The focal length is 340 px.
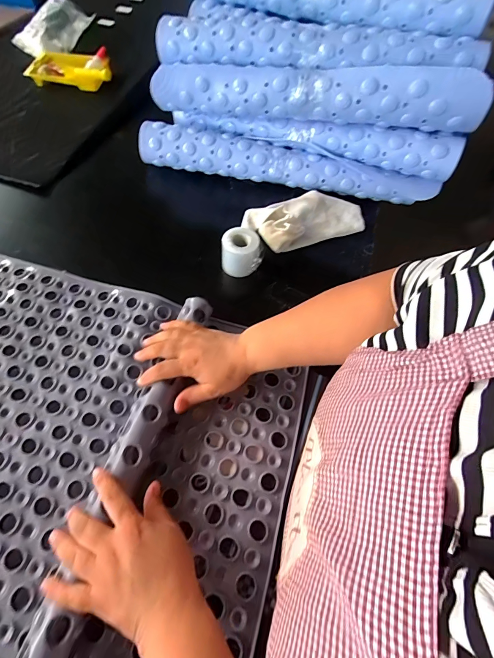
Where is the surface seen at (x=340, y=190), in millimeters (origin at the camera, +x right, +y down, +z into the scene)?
(208, -313, 728)

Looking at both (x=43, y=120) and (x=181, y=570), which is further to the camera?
(x=43, y=120)

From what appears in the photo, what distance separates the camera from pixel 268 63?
2.007 ft

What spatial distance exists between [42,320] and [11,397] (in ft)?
0.407

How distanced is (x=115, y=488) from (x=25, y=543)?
131 millimetres

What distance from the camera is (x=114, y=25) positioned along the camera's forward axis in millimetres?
1068

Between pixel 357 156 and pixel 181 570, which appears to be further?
pixel 357 156

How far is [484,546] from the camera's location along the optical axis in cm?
17.5

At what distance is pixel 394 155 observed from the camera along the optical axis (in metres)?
0.639

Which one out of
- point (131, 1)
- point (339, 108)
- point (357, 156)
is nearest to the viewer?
point (339, 108)

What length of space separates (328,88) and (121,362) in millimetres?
601

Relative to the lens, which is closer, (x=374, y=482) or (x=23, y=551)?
(x=374, y=482)

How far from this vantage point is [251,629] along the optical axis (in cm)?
39.1

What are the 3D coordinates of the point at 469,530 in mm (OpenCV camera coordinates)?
(112, 100, 186)

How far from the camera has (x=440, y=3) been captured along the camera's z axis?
1.752ft

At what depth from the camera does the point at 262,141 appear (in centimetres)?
71.3

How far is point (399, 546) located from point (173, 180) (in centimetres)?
89.5

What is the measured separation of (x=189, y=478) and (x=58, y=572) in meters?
0.156

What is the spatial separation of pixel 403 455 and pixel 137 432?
0.315 m

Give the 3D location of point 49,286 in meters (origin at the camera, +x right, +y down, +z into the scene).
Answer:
(-0.344, -0.076, 0.566)

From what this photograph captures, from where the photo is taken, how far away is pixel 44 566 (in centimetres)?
39.3

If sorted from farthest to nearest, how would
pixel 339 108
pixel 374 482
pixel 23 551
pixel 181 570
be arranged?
1. pixel 339 108
2. pixel 23 551
3. pixel 181 570
4. pixel 374 482

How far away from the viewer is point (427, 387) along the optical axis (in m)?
0.238
